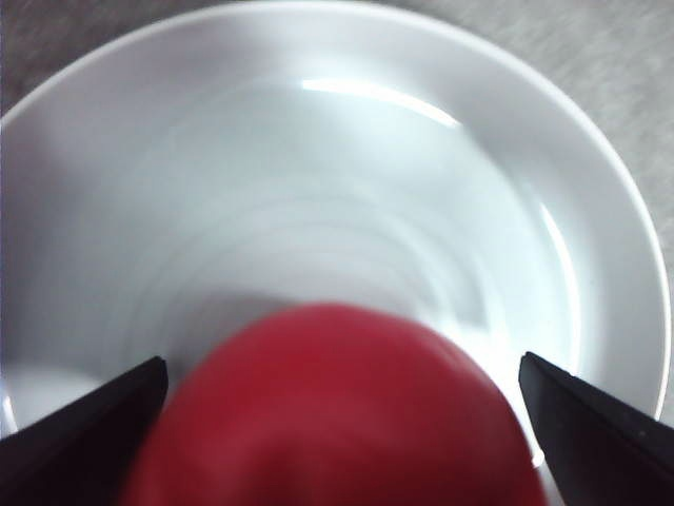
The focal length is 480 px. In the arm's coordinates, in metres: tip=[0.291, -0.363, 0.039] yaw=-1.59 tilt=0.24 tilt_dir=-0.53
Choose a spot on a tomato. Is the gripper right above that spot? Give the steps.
Tomato: at (337, 423)
Spot straight below the gripper: (348, 368)
Gap right in the image ≈ -0.006 m
Gap up in the image ≈ 0.002 m
Image right, in the arm's axes = (cos(yaw), sin(yaw)) = (cos(-1.59), sin(-1.59)) = (-0.019, -1.000)
Image up, in the arm's axes = (-sin(yaw), cos(yaw)) = (1.000, -0.019)
Move = gap right × image right + gap up × image up = -0.006 × (-0.019, -1.000) + 0.002 × (1.000, -0.019) = (0.002, 0.006) m
Goal = tip + move = (0.291, -0.363) + (0.002, 0.006) = (0.293, -0.357) m
Distance to move = √(0.002² + 0.006²) = 0.006 m
Lined up (within 0.02 m)? 0.006 < 0.02, so yes
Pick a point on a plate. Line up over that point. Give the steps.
Plate: at (317, 157)
Spot straight below the gripper: (348, 368)
Gap right in the image ≈ -0.007 m
Gap up in the image ≈ 0.054 m
Image right, in the arm's axes = (cos(yaw), sin(yaw)) = (cos(-1.59), sin(-1.59)) = (-0.019, -1.000)
Image up, in the arm's axes = (-sin(yaw), cos(yaw)) = (1.000, -0.019)
Move = gap right × image right + gap up × image up = -0.007 × (-0.019, -1.000) + 0.054 × (1.000, -0.019) = (0.054, 0.006) m
Goal = tip + move = (0.291, -0.363) + (0.054, 0.006) = (0.345, -0.357) m
Distance to move = √(0.054² + 0.006²) = 0.054 m
Lined up before the move (within 0.02 m)? 0.054 ≥ 0.02, so no
